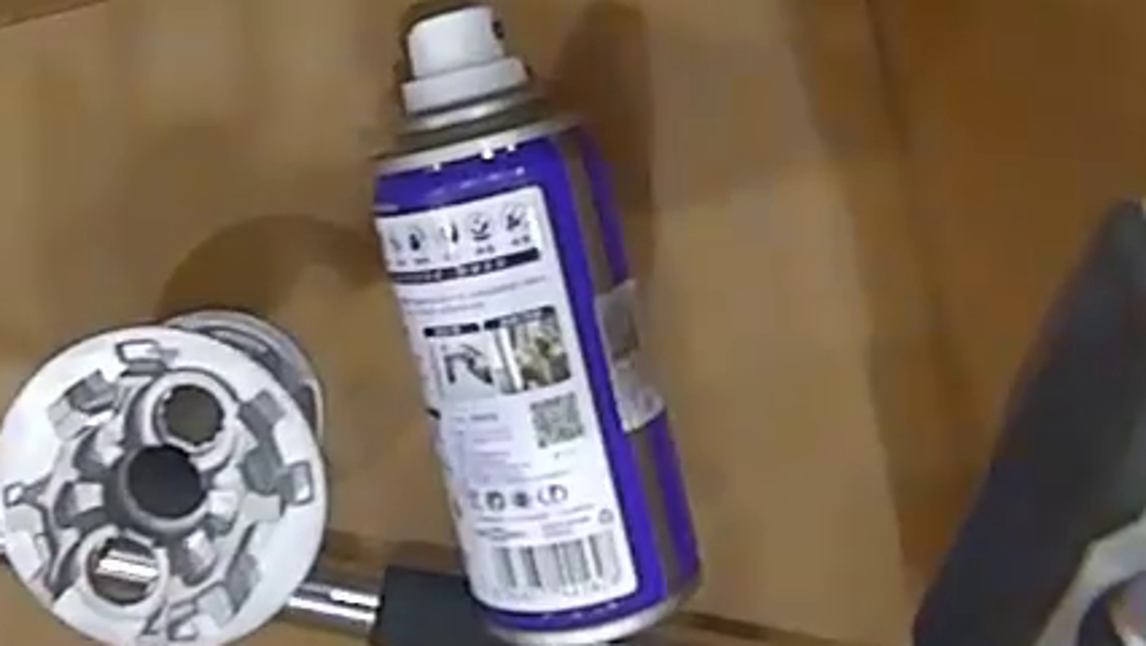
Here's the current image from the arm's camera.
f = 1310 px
Q1. Quick question, how long is the spray can at (499, 224)? Report lengths in millimeters. Tell me briefly.
A1. Based on the photo, the length of the spray can at (499, 224) is estimated at 114mm.

Q2. Tell me if the spray can at (499, 224) would slide into a 79mm opening without touching the sides. (Y/N)
A2. Y

Q3. Depth reading at the spray can at (499, 224)? Report lengths in millimeters. Tell me briefly.
A3. Seen from the camera, the spray can at (499, 224) lies at a depth of 221mm.

